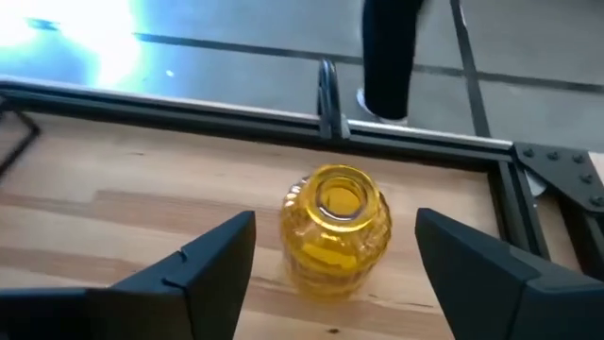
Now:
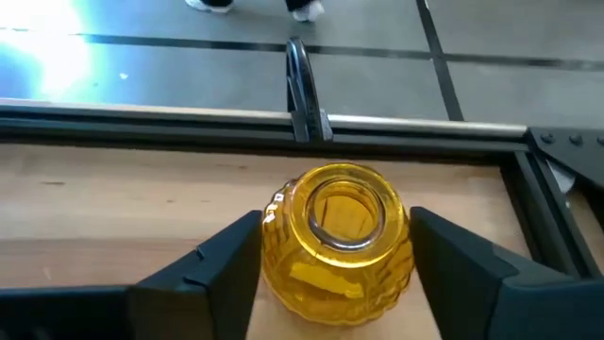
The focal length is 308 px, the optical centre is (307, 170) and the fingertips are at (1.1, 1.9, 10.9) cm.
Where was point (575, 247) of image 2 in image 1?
[534, 238]
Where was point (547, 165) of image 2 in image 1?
[524, 174]
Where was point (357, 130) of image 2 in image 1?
[370, 133]
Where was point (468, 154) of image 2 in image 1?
[461, 160]
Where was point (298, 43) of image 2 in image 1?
[333, 63]
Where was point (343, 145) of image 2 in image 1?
[358, 144]
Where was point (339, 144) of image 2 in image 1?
[355, 142]
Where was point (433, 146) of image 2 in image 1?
[432, 152]
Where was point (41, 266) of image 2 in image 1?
[128, 211]
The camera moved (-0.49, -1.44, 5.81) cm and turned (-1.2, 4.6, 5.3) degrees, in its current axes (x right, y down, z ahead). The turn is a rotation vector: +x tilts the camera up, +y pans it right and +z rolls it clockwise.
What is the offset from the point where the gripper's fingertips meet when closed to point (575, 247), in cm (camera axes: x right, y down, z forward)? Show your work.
In image 1: (534, 238)
Lens distortion: small
Without the rotation = (534, 238) rotated by (1.2, -4.6, -5.3) degrees = (502, 209)
Shift in x = 502 - 575 = -73 px
Pixels from centre = 502 - 307 = 195 px
Depth = (focal length * move right - pixels from centre * move ahead) / shift = (308 * (-0.49) - 195 * 5.81) / (-73) = (-150.92 - 1132.95) / (-73) = -1283.87 / (-73) = 17.6 cm
Right of the camera: about 15.5 cm
Down from the camera: about 4.5 cm
From the fingertips = (right, down, depth) - fingertips = (15.5, 4.5, 17.6) - (1.1, 1.9, 10.9) = (14.4, 2.6, 6.7) cm
Between the fingers? no
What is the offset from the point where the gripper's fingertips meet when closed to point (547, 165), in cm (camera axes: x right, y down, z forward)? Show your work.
In image 1: (524, 174)
Lens distortion: small
Without the rotation = (524, 174) rotated by (1.2, -4.6, -5.3) degrees = (488, 150)
Shift in x = 488 - 547 = -59 px
Pixels from centre = 488 - 307 = 181 px
Depth = (focal length * move right - pixels from centre * move ahead) / shift = (308 * (-0.49) - 181 * 5.81) / (-59) = (-150.92 - 1051.61) / (-59) = -1202.53 / (-59) = 20.4 cm
Right of the camera: about 16.1 cm
Down from the camera: about -0.3 cm
From the fingertips = (right, down, depth) - fingertips = (16.1, -0.3, 20.4) - (1.1, 1.9, 10.9) = (15.0, -2.2, 9.5) cm
Between the fingers? no
